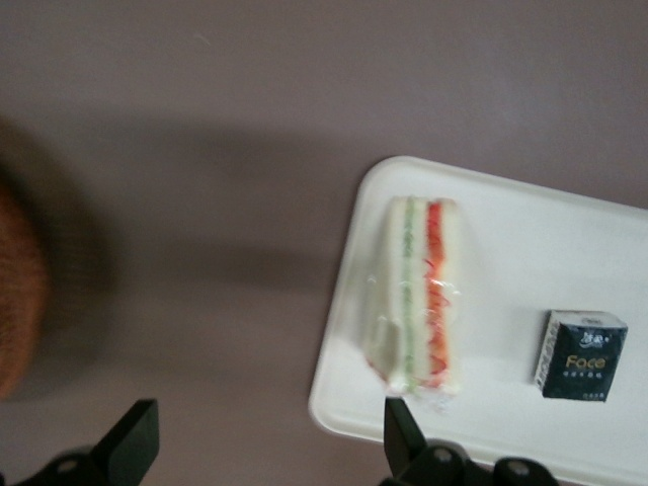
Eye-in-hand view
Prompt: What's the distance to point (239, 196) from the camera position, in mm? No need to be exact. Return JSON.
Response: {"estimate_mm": 323}

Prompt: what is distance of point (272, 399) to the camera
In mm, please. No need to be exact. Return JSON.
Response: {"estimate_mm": 381}

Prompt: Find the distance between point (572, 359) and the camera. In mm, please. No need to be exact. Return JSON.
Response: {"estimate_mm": 312}

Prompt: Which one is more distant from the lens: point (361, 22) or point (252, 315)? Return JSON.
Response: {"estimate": "point (252, 315)"}

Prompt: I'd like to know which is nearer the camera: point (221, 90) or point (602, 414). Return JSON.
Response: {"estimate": "point (221, 90)"}

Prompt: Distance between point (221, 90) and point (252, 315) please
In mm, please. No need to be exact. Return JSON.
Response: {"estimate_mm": 190}

